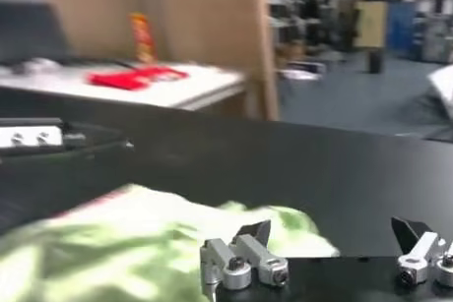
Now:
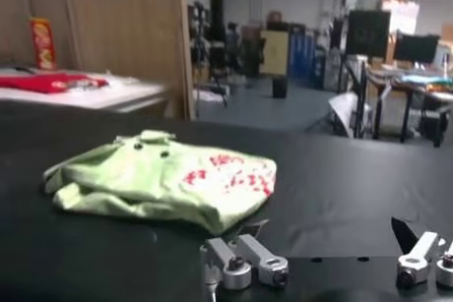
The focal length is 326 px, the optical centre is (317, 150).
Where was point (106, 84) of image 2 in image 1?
[188, 76]
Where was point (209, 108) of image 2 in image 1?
[302, 87]
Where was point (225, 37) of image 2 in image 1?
[318, 13]
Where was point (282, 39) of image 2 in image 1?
[378, 9]
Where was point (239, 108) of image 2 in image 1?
[333, 86]
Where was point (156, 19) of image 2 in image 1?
[239, 1]
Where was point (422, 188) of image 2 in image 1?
out of view
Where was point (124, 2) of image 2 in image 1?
out of view
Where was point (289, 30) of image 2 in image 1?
out of view
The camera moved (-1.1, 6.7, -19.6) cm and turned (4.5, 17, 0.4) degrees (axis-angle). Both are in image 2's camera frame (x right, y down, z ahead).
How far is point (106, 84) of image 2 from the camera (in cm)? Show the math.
In image 1: (188, 76)
Lens distortion: small
Without the rotation = (188, 76) rotated by (-4.5, -17, -0.4) degrees = (60, 93)
Shift in x = 60 - 106 = -46 px
Pixels from centre = 60 - 317 = -257 px
Depth = (focal length · move right - pixels from centre · move ahead) / shift = (326 · (-1.1) - (-257) · (-19.6)) / (-46) = (-358.6 - 5037.2) / (-46) = -5395.8 / (-46) = 117.3 cm
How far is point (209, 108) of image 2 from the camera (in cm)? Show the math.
In image 1: (302, 87)
Lens distortion: small
Without the rotation = (302, 87) rotated by (-4.5, -17, -0.4) degrees = (201, 111)
Shift in x = 201 - 209 = -8 px, too small to triangulate
Depth by eye ≈ 436.6 cm
